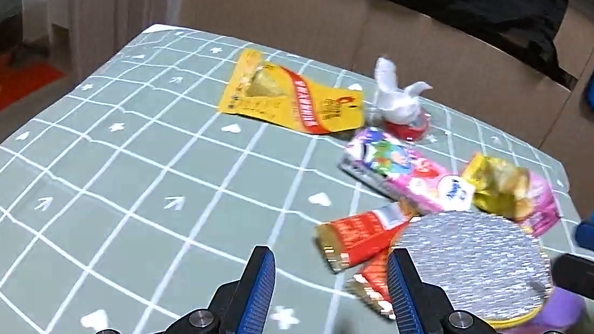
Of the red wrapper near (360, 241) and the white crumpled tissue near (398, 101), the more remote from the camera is the white crumpled tissue.
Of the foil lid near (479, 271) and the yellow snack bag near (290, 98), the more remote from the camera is the yellow snack bag.
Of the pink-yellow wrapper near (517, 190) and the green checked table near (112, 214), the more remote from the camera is the pink-yellow wrapper.
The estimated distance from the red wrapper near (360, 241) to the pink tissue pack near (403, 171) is 8 centimeters.
